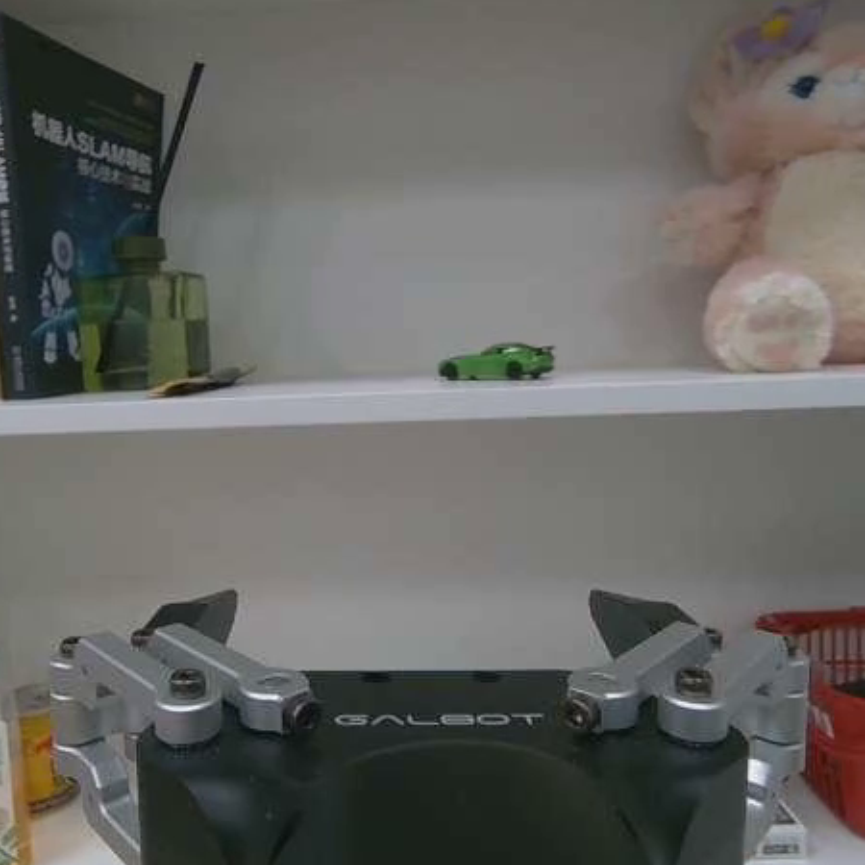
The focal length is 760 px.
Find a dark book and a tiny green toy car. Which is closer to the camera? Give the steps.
Dark book: at (72, 131), depth ≈ 56.2 cm
Tiny green toy car: at (508, 362), depth ≈ 50.5 cm
Compare the depths: 50.5 < 56.2
Answer: tiny green toy car
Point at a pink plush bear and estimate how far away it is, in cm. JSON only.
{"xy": [827, 122], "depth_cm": 52.5}
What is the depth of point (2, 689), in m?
0.549
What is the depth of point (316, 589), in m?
0.718
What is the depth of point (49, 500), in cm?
72.8
